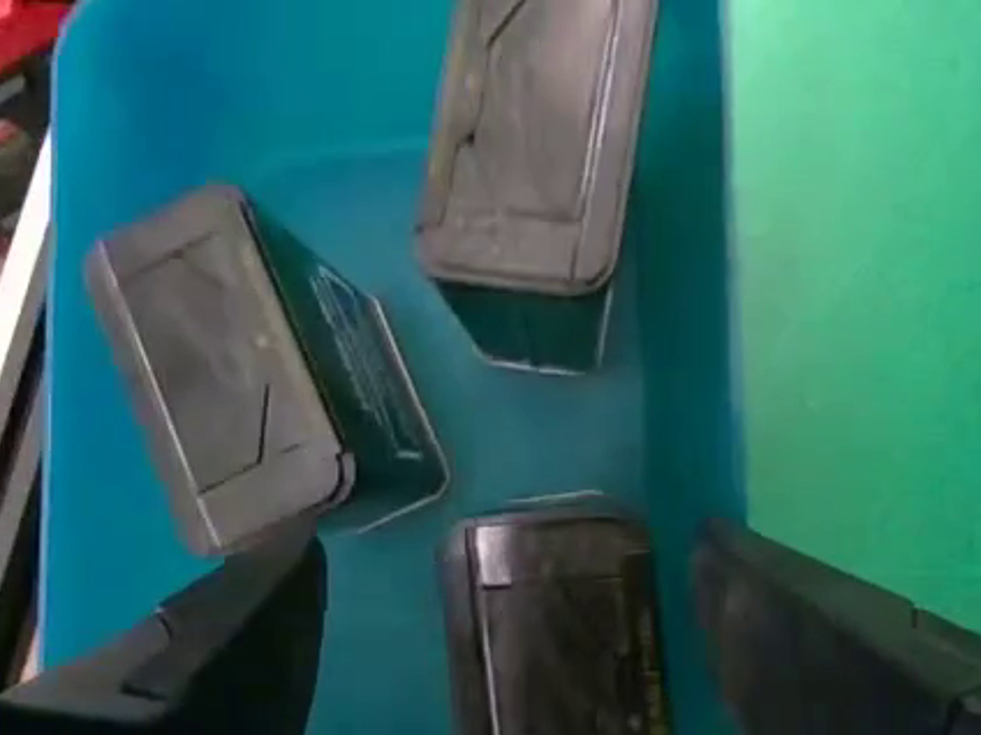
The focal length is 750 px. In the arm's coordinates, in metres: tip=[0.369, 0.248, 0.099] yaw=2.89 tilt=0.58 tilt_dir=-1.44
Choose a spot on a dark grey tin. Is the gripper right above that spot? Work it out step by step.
Dark grey tin: at (556, 659)
Spot straight below the gripper: (504, 553)
Error right in the image: about 0.007 m
Error up in the image: about -0.016 m
Image right, in the arm's axes = (cos(yaw), sin(yaw)) = (cos(2.89), sin(2.89)) = (-0.969, 0.249)
Image up, in the arm's axes = (-sin(yaw), cos(yaw)) = (-0.249, -0.969)
Move = error right * image right + error up * image up = 0.007 * (-0.969, 0.249) + (-0.016) * (-0.249, -0.969) = (-0.003, 0.017) m
Target = tip + move = (0.369, 0.248) + (-0.003, 0.017) = (0.366, 0.265) m
Distance to move = sqrt((-0.003)^2 + 0.017^2) = 0.017 m
Lined up (within 0.02 m)? 0.017 < 0.02, so yes
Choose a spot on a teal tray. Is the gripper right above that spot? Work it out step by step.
Teal tray: at (86, 440)
Spot straight below the gripper: (504, 553)
Error right in the image: about -0.084 m
Error up in the image: about 0.022 m
Image right, in the arm's axes = (cos(yaw), sin(yaw)) = (cos(2.89), sin(2.89)) = (-0.969, 0.249)
Image up, in the arm's axes = (-sin(yaw), cos(yaw)) = (-0.249, -0.969)
Move = error right * image right + error up * image up = -0.084 * (-0.969, 0.249) + 0.022 * (-0.249, -0.969) = (0.076, -0.042) m
Target = tip + move = (0.369, 0.248) + (0.076, -0.042) = (0.445, 0.206) m
Distance to move = sqrt(0.076^2 + (-0.042)^2) = 0.087 m
Lined up (within 0.02 m)? 0.087 >= 0.02, so no
